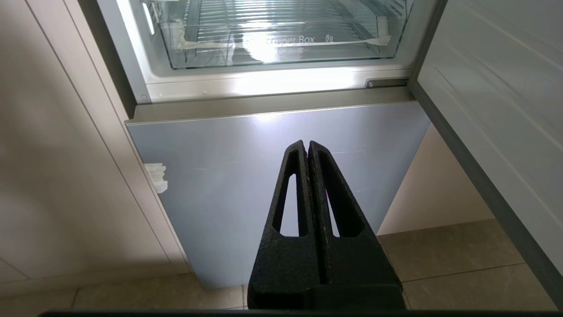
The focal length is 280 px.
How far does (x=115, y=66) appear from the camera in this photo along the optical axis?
1.717 feet

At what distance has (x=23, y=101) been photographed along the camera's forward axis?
0.531m

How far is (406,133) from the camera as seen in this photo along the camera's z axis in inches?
24.63

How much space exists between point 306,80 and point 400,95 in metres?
0.195

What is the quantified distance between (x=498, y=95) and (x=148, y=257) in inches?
41.66

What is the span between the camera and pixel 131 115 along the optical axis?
59.9cm

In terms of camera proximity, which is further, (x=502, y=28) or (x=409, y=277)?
(x=409, y=277)

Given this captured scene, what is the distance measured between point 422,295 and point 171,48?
1.169 metres

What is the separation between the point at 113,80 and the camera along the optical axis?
53.5 centimetres

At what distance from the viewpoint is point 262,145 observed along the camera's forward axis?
0.586 meters

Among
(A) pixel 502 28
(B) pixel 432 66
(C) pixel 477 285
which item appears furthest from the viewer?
(C) pixel 477 285

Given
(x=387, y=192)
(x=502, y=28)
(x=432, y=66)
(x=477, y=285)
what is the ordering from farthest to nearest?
1. (x=477, y=285)
2. (x=387, y=192)
3. (x=432, y=66)
4. (x=502, y=28)

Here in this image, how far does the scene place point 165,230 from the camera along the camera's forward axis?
88.6 centimetres

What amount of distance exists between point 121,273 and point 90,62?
2.747ft

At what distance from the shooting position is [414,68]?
54.9cm

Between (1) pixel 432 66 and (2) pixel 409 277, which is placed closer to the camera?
(1) pixel 432 66

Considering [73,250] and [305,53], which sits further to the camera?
[73,250]

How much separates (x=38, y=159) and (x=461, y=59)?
0.859m

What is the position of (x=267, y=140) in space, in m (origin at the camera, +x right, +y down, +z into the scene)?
(-0.031, -0.039, 0.578)

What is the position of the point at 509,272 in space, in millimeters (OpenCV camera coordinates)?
(913, 453, 1128)

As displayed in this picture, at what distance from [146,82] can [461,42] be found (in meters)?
0.539

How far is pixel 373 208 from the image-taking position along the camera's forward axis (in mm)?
814

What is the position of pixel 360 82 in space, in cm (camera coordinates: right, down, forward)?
(16.2, -16.1, 59.0)
